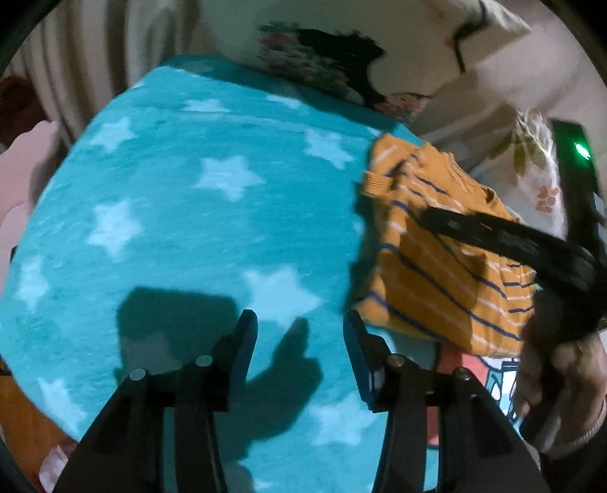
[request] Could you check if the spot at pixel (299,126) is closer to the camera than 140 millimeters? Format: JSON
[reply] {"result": false}
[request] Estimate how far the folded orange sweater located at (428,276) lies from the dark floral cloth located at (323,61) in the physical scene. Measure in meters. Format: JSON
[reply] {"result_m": 0.258}
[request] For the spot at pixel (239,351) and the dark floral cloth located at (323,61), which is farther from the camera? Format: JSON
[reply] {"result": "dark floral cloth located at (323,61)"}
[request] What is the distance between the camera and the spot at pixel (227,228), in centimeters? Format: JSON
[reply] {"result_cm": 17.7}
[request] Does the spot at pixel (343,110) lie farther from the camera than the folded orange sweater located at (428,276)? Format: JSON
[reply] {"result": true}
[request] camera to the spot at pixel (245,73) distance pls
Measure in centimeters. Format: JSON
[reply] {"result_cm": 24.6}
